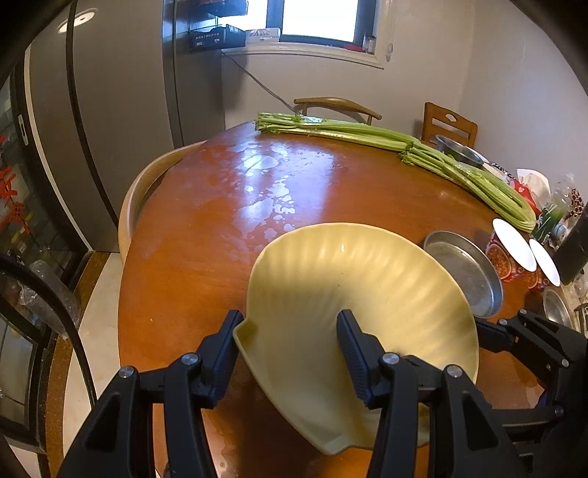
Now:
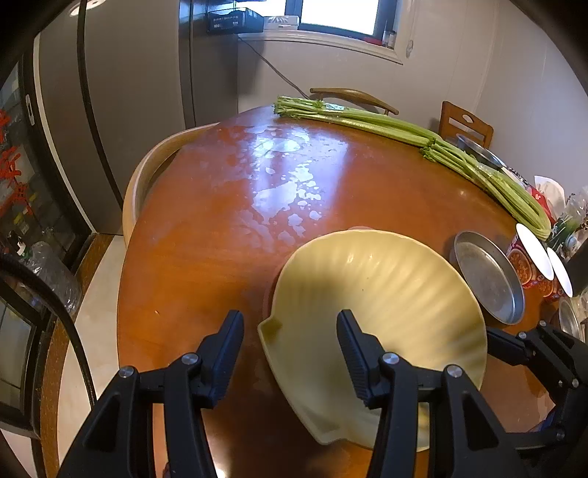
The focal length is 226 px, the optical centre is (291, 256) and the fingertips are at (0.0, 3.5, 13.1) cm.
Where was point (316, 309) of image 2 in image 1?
[293, 308]
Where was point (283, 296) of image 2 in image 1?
[256, 297]
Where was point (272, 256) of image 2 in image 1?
[248, 267]
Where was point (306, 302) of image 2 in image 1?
[280, 301]
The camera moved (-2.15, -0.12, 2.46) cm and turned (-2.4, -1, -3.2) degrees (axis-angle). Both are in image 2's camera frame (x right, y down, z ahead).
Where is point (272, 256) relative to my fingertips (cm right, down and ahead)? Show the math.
In image 1: (248, 267)
Lens distortion: small
With the camera's turn undone = (248, 267) rotated by (2.4, 1, 3.2) degrees = (252, 255)
Shift in x = 252 - 272 = -20 px
Pixels from centre = 252 - 291 = -39 px
Depth = (focal length × move right - pixels from centre × move ahead) / shift = (226 × (-2.15) - (-39) × 2.46) / (-20) = (-485.9 - (-95.94)) / (-20) = -389.96 / (-20) = 19.5 cm
Right of the camera = (x - centre x) × depth / focal length = (272 - 291) × 19.5 / 226 = -1.6 cm
Down from the camera = (y - centre y) × depth / focal length = (256 - 256) × 19.5 / 226 = 0.0 cm
Offset = (right, down, depth) - fingertips = (-1.6, 0.0, 19.5) - (0.0, 3.5, 13.1) = (-1.6, -3.5, 6.4) cm
If I closed now, would that point be between the fingertips? no
